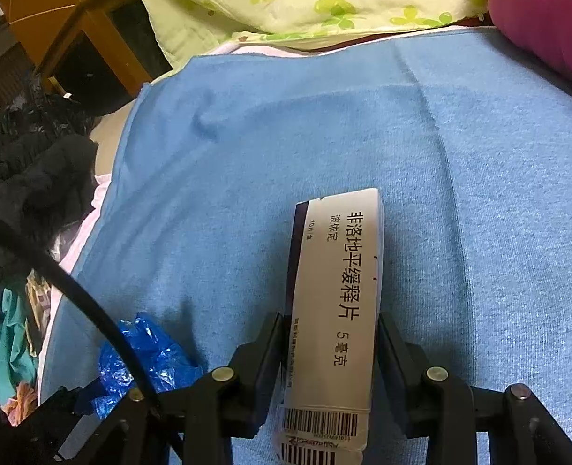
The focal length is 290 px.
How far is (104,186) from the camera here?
528 mm

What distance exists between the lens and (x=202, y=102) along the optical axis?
1.350 feet

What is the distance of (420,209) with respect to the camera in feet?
0.53

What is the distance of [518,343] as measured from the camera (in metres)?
0.09

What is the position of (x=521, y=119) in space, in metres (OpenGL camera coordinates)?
(0.188, 0.097, -0.163)

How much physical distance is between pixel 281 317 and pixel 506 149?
0.19m

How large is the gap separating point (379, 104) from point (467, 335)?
0.716ft

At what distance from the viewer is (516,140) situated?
0.15 meters

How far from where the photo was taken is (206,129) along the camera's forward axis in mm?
393

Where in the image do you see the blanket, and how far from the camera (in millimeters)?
(509, 194), 136 millimeters

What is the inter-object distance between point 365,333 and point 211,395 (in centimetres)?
5.8

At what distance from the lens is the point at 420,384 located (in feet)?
0.23

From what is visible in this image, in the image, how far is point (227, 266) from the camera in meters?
0.22

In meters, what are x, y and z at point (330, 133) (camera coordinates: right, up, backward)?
(0.039, 0.091, -0.251)

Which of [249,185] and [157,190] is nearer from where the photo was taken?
[249,185]

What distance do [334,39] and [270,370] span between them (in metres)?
0.54

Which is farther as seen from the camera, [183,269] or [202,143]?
[202,143]

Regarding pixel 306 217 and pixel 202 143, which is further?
pixel 202 143

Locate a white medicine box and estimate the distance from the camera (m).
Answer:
(340, 302), 0.107 m
